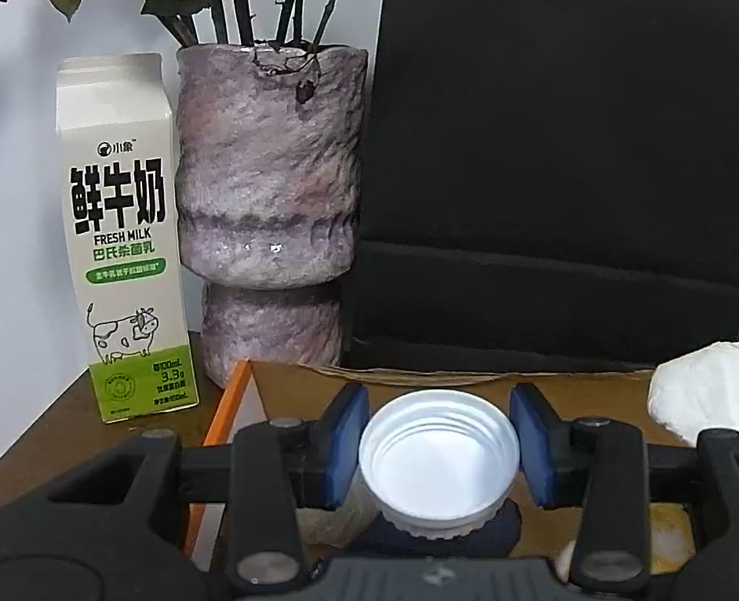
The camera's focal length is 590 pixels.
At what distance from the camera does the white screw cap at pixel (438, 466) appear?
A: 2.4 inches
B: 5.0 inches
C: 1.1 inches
B
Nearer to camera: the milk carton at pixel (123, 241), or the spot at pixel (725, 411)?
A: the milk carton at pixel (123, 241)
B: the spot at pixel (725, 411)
B
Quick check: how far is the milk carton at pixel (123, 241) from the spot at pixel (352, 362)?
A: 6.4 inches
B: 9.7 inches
A
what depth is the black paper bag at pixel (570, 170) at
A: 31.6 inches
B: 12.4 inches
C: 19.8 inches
B
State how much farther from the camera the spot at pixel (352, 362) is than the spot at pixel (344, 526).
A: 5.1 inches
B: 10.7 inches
A
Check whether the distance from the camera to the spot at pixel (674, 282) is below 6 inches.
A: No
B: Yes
A
